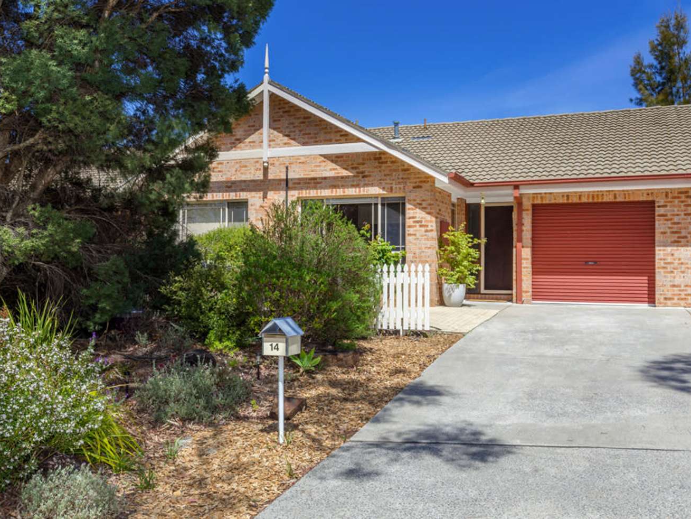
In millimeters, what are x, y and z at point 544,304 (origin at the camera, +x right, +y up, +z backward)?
(4910, -1101, -14779)

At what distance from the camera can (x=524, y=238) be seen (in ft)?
48.8

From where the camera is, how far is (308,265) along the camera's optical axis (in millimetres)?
7787

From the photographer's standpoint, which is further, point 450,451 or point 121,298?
point 121,298

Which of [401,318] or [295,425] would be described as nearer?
[295,425]

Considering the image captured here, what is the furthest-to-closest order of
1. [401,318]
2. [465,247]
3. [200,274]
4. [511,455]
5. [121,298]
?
[465,247] → [401,318] → [200,274] → [121,298] → [511,455]

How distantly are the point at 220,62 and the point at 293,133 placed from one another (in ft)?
23.6

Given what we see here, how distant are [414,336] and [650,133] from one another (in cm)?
1025

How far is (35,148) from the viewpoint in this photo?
6322 millimetres

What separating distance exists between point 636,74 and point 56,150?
102 ft

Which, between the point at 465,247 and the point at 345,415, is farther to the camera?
the point at 465,247

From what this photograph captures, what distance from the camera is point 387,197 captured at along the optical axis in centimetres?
1394

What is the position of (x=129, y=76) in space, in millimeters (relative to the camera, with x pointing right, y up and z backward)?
(-2259, 1903, -6297)

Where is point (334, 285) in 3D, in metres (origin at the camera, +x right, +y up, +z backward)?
(-0.14, -0.34, -7.82)

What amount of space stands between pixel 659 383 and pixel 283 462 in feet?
14.2

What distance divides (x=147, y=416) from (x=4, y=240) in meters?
2.27

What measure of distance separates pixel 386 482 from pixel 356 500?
1.08 feet

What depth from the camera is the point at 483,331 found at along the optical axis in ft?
32.8

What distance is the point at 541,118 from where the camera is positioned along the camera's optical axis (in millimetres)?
18191

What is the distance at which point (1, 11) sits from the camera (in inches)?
256

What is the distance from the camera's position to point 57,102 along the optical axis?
5.93 metres

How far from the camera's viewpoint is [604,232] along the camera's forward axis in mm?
14422

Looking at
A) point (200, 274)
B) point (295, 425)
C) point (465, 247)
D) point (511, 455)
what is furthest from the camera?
point (465, 247)
